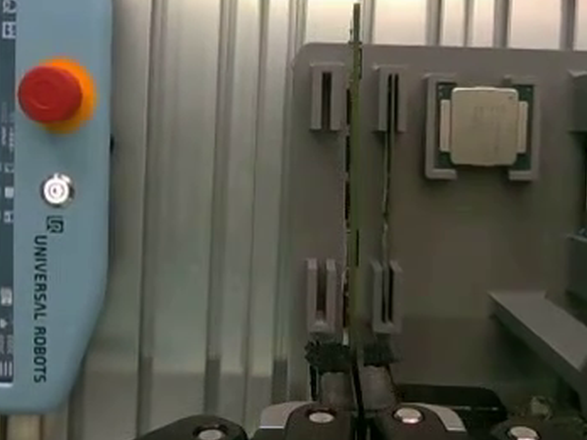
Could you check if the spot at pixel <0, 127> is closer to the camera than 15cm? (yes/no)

no

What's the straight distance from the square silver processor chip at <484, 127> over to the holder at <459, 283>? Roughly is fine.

roughly 0.09m

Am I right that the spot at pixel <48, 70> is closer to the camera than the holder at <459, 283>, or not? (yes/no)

yes

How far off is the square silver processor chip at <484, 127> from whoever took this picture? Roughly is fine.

roughly 0.36m

